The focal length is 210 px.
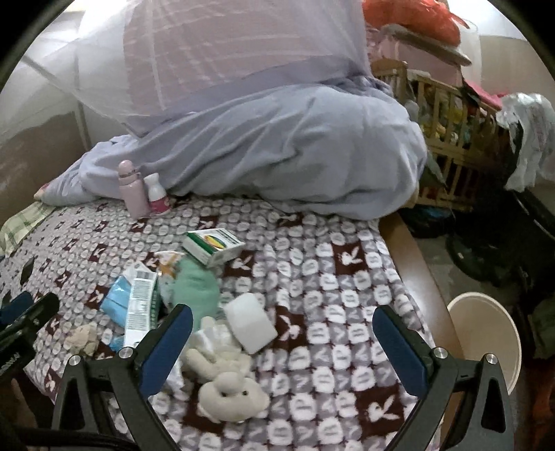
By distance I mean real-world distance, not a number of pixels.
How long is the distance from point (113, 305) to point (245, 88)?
55.4 centimetres

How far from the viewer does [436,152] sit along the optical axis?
70.0cm

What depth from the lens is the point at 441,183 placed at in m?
0.40

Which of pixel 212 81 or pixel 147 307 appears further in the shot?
pixel 212 81

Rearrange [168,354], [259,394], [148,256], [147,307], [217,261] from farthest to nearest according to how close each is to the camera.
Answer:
[148,256]
[217,261]
[147,307]
[259,394]
[168,354]

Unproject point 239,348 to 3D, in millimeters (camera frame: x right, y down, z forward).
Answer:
(-42, 108, 205)

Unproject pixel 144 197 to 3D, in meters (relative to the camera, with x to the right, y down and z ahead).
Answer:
(-0.366, -0.132, 0.487)

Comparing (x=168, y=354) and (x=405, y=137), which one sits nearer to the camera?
(x=168, y=354)

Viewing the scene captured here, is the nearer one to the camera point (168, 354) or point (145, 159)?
point (168, 354)

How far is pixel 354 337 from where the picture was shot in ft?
0.72

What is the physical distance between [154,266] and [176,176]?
22.0 centimetres

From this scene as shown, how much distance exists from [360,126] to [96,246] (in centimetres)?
64.7

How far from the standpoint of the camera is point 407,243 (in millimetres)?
333

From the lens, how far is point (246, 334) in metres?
0.21

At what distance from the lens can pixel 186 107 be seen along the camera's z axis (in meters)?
0.45

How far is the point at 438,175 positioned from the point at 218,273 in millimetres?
523

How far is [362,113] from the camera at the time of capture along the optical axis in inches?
10.82

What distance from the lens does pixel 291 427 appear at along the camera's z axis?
0.475ft

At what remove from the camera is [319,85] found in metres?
0.44

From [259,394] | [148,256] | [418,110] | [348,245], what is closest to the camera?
[259,394]

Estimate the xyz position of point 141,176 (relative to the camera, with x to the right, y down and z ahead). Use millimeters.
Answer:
(-370, -187, 464)

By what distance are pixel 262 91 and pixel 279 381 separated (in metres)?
0.60

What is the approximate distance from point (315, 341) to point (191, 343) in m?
0.13
